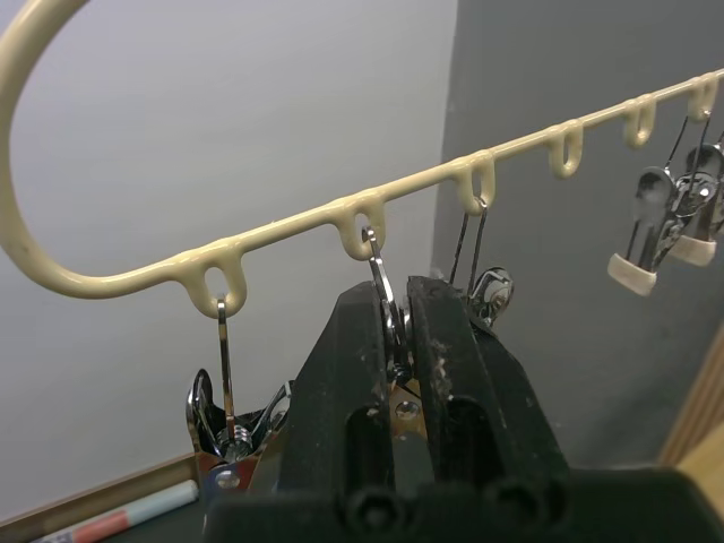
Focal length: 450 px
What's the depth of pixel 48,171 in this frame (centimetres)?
It's about 61.8 centimetres away.
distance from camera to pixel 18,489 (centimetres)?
Estimated at 78.3 centimetres.
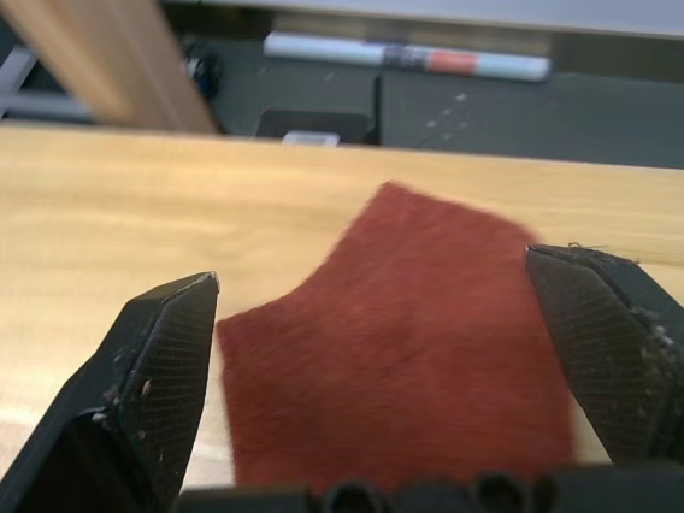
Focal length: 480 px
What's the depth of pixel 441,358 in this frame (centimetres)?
It's about 10.3 centimetres away.
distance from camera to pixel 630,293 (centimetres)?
Estimated at 7.2 centimetres.
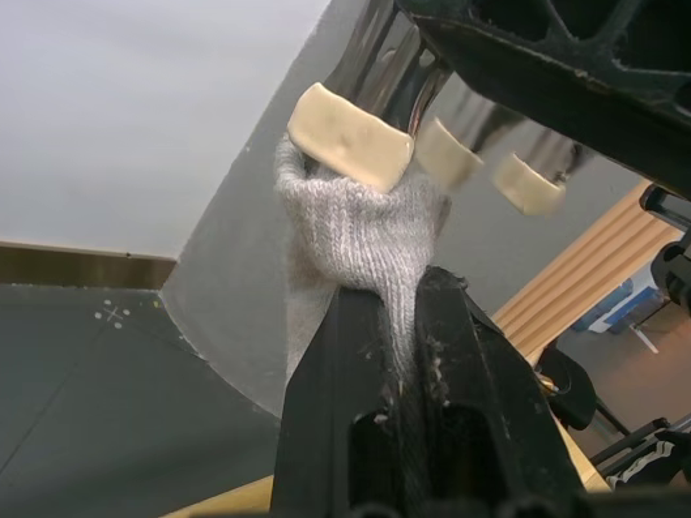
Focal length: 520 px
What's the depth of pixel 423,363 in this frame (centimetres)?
It's about 7.1 centimetres away.
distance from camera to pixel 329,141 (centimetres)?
Estimated at 8.5 centimetres.
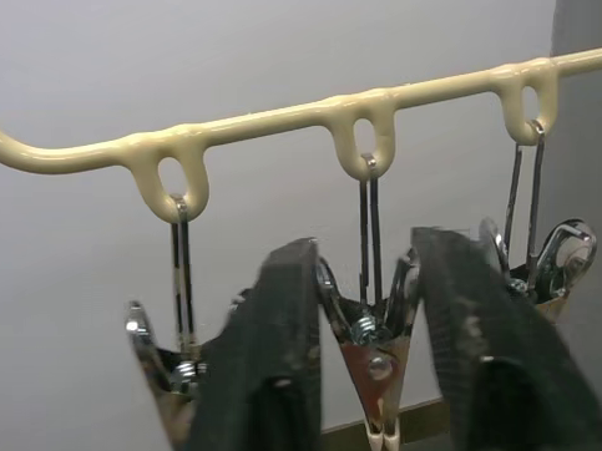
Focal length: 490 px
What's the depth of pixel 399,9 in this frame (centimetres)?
It's about 74.3 centimetres away.
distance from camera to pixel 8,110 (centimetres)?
Estimated at 67.0 centimetres.
